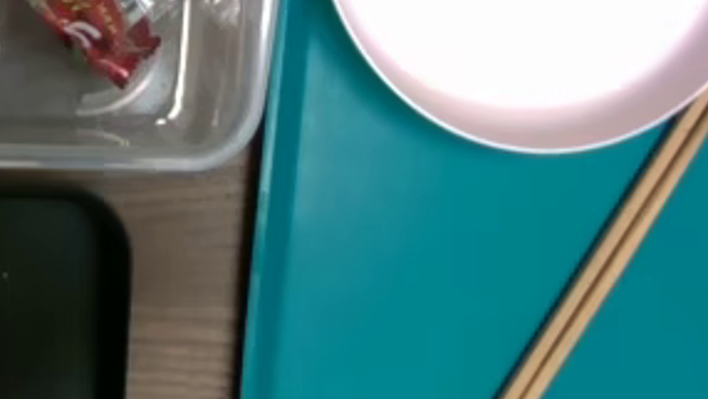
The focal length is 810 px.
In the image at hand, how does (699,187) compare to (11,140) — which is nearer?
(11,140)

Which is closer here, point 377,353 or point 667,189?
point 377,353

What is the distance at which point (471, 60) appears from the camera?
0.335 meters

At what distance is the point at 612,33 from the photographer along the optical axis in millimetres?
352

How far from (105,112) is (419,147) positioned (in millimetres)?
125

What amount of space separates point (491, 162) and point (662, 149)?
0.244 ft

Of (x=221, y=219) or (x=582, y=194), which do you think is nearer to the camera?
(x=221, y=219)

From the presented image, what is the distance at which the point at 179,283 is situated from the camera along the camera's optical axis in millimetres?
313

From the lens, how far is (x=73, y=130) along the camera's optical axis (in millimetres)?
291

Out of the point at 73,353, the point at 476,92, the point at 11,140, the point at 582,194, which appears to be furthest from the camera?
the point at 582,194

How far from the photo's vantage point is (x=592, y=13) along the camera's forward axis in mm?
349

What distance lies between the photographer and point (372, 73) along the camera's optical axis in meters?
0.326

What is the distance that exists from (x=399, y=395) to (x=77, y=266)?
0.475ft

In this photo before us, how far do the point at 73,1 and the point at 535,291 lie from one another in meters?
0.221

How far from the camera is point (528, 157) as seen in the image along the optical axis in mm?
351

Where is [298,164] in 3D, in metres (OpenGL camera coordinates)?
(-0.023, 0.013, -0.322)

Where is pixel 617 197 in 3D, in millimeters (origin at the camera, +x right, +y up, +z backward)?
(107, 0, -365)

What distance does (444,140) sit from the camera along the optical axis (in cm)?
33.9

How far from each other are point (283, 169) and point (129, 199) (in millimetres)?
61

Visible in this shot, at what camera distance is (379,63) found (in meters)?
0.312

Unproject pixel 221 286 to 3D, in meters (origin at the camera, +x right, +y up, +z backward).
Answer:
(-0.053, -0.035, -0.319)

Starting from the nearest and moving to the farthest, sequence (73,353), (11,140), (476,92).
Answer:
1. (11,140)
2. (73,353)
3. (476,92)

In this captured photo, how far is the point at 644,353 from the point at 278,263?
169 millimetres
